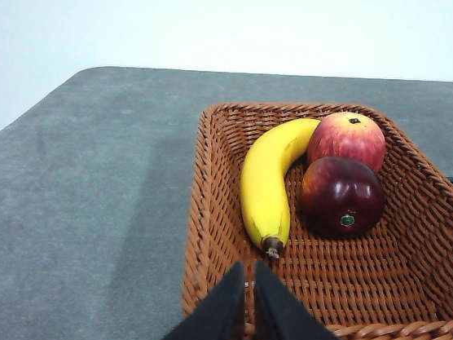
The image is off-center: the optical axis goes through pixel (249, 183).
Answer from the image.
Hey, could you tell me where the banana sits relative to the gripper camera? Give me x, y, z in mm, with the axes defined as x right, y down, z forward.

(27, -32, 338)

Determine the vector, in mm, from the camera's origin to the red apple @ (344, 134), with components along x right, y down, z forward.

(82, -42, 320)

